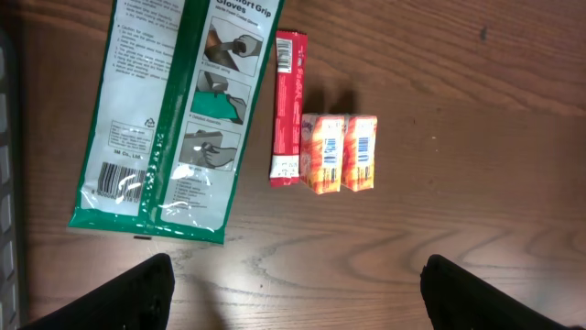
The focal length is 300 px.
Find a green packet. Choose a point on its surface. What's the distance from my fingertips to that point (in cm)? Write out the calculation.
Where the fingertips would meet: at (292, 271), depth ≈ 9.5 cm
Green packet: at (188, 46), depth ≈ 25.9 cm
Forward = object depth − fingertip depth = 25.9 − 9.5 = 16.4 cm
Right of the fingertips ≈ -9.3 cm
Down from the fingertips ≈ -13.8 cm
Distance = √(forward² + right² + down²) = √(16.4² + (-9.3)² + (-13.8)²) = 23.4 cm
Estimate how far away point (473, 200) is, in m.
0.419
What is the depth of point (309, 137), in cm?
28.9
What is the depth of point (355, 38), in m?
0.320
